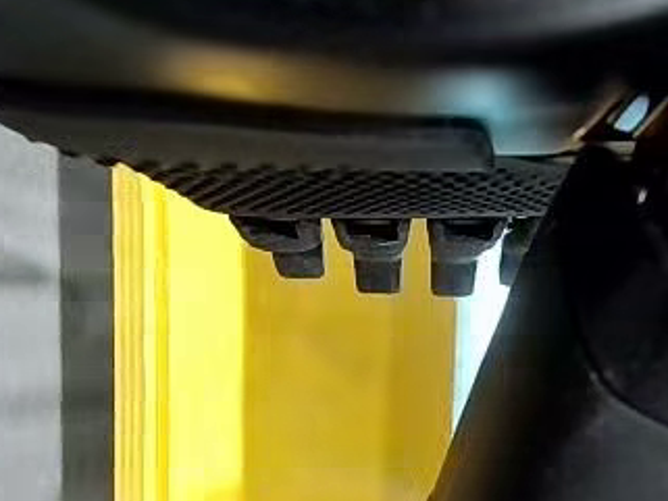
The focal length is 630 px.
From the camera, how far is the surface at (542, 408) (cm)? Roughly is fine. Approximately 6 cm
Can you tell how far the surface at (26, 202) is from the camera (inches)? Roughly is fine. Approximately 26 in
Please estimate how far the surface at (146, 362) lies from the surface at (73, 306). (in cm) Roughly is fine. Approximately 20 cm
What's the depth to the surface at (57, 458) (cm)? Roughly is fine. Approximately 68 cm
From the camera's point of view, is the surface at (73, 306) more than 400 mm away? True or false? True
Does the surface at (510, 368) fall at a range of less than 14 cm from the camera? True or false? True
